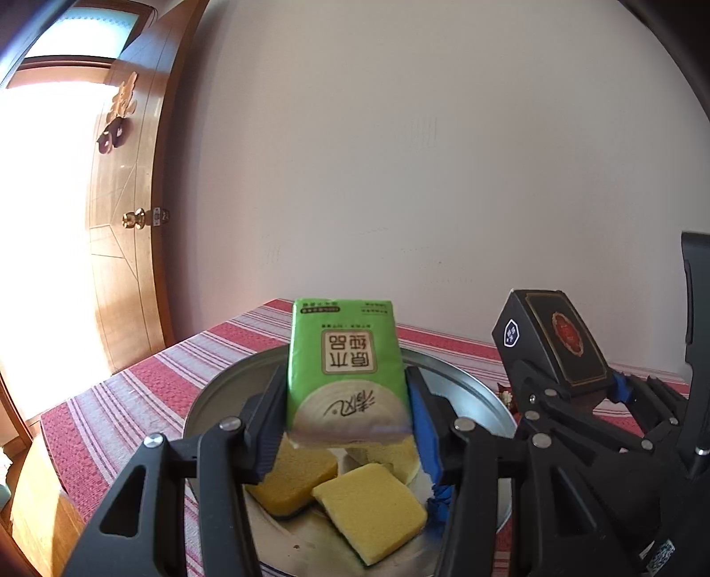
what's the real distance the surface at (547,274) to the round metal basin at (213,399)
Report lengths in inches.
about 22.0 inches
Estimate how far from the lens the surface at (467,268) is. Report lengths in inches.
about 18.8 inches
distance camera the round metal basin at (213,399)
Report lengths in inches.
about 8.2 inches
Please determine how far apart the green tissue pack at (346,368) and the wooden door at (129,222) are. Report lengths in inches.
about 33.1 inches
